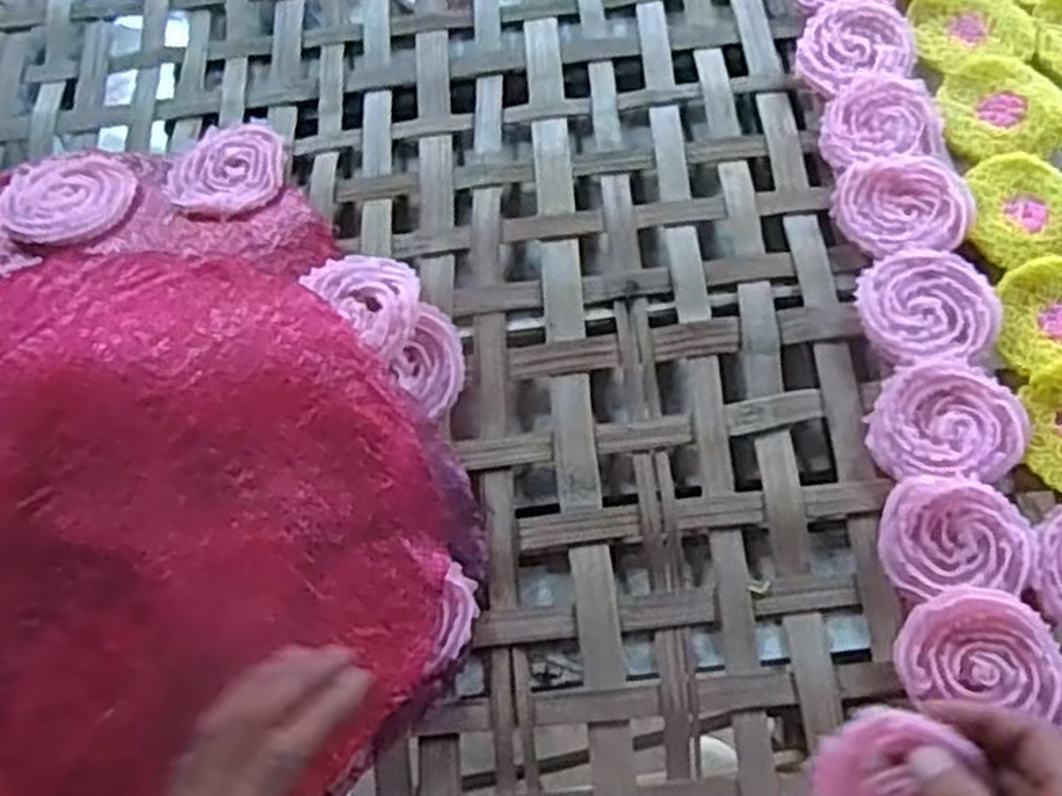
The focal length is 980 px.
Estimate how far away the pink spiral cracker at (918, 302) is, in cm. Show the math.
Endpoints: (855, 306), (1000, 306)
Physical size ≈ 8.1 cm
Apparent size = 1000 - 855 = 145 px
Depth = focal length * physical size / apparent size = 980 * 8.1 / 145 = 54.7 cm
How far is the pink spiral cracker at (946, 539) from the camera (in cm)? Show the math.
Endpoints: (878, 539), (1034, 539)
Physical size ≈ 8.0 cm
Apparent size = 1034 - 878 = 156 px
Depth = focal length * physical size / apparent size = 980 * 8.0 / 156 = 50.3 cm
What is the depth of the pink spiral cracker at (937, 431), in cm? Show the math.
Endpoints: (866, 421), (1028, 422)
Physical size ≈ 8.6 cm
Apparent size = sqrt((1028 - 866)^2 + (422 - 421)^2) = 162 px
Depth = focal length * physical size / apparent size = 980 * 8.6 / 162 = 52.0 cm
